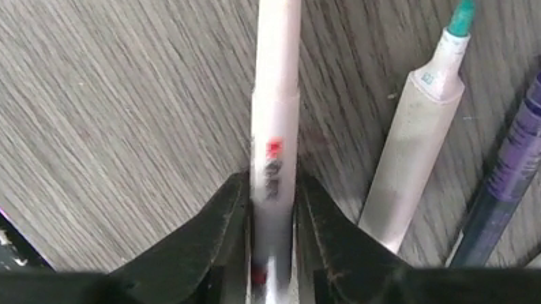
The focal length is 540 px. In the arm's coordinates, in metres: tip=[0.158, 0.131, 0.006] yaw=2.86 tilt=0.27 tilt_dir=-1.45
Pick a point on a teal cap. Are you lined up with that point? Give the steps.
Teal cap: pixel (461, 19)
Where the gripper would land: (272, 184)
Gap right in the image ≈ 0.040 m
Gap up in the image ≈ 0.056 m
Image right, in the arm's axes = (cos(yaw), sin(yaw)) = (cos(2.86), sin(2.86)) = (-0.961, 0.278)
Image up, in the arm's axes = (-sin(yaw), cos(yaw)) = (-0.278, -0.961)
Move = gap right · image right + gap up · image up = 0.040 · (-0.961, 0.278) + 0.056 · (-0.278, -0.961) = (-0.054, -0.043) m
New position = tip + move = (0.158, 0.131) + (-0.054, -0.043) = (0.104, 0.088) m
Length of the move = √((-0.054)² + (-0.043)²) = 0.069 m
Lined up (within 0.02 m)? 0.069 ≥ 0.02, so no
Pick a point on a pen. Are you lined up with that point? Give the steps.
Pen: pixel (540, 117)
Where the gripper would land: (272, 184)
Gap right in the image ≈ 0.061 m
Gap up in the image ≈ 0.034 m
Image right, in the arm's axes = (cos(yaw), sin(yaw)) = (cos(2.86), sin(2.86)) = (-0.961, 0.278)
Image up, in the arm's axes = (-sin(yaw), cos(yaw)) = (-0.278, -0.961)
Move = gap right · image right + gap up · image up = 0.061 · (-0.961, 0.278) + 0.034 · (-0.278, -0.961) = (-0.068, -0.016) m
New position = tip + move = (0.158, 0.131) + (-0.068, -0.016) = (0.090, 0.115) m
Length of the move = √((-0.068)² + (-0.016)²) = 0.070 m
Lined up (within 0.02 m)? 0.070 ≥ 0.02, so no
